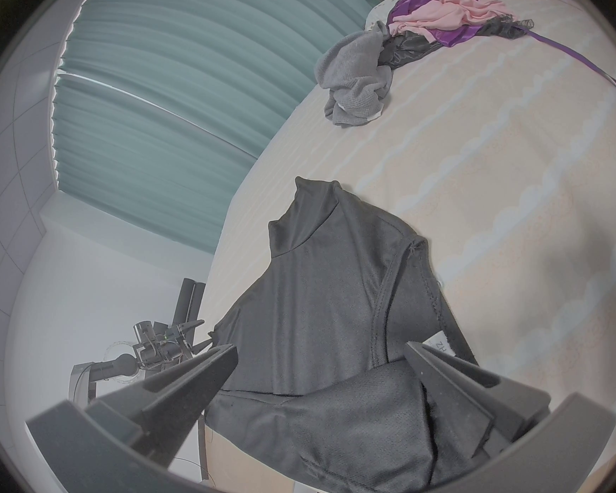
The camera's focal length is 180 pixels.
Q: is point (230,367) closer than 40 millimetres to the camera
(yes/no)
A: no
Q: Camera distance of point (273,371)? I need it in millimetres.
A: around 215 millimetres
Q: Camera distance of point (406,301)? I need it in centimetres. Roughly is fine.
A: around 13 centimetres
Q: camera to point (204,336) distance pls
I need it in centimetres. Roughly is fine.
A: around 63 centimetres
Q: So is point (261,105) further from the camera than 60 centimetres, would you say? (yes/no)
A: yes
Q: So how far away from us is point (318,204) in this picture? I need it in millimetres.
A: around 266 millimetres
